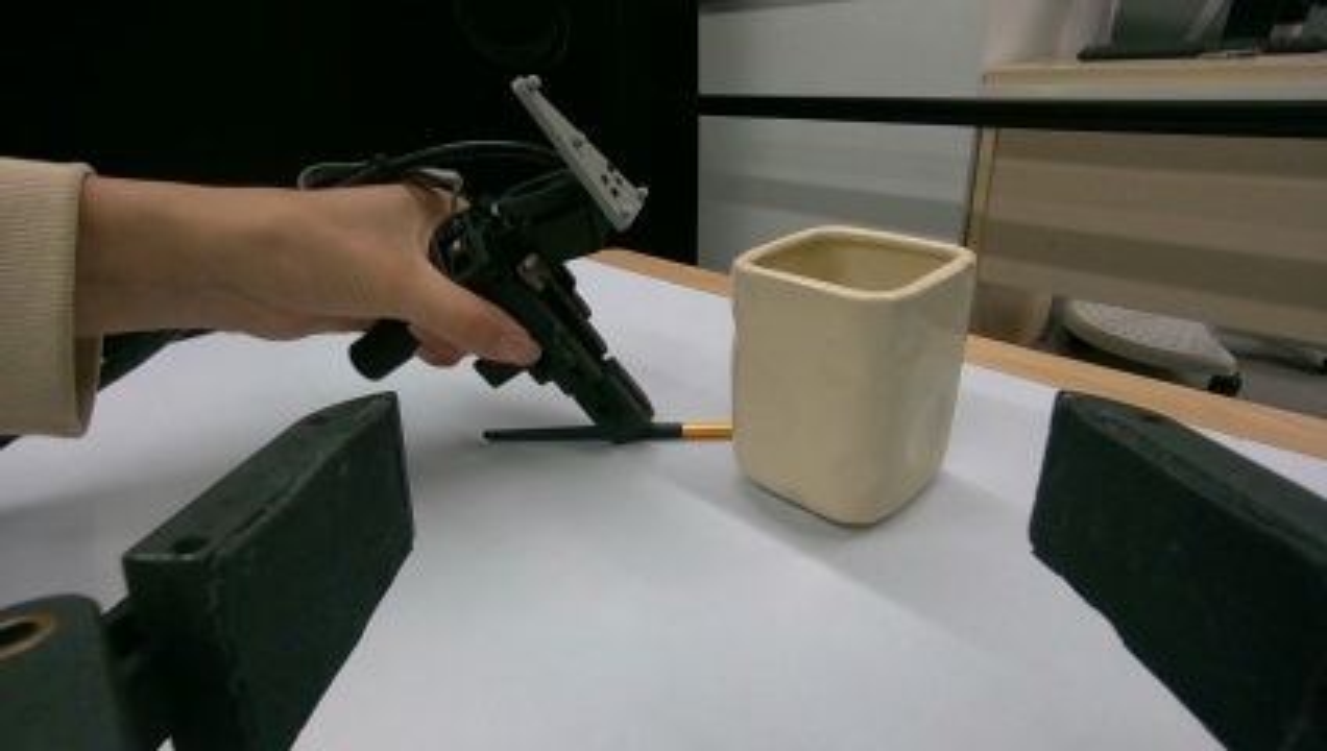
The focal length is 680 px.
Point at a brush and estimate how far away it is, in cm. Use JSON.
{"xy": [705, 427], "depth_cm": 36.3}
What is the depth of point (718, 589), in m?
0.260
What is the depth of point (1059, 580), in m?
0.255
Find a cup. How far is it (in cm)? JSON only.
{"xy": [846, 367], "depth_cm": 25.0}
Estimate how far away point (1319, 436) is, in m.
0.357
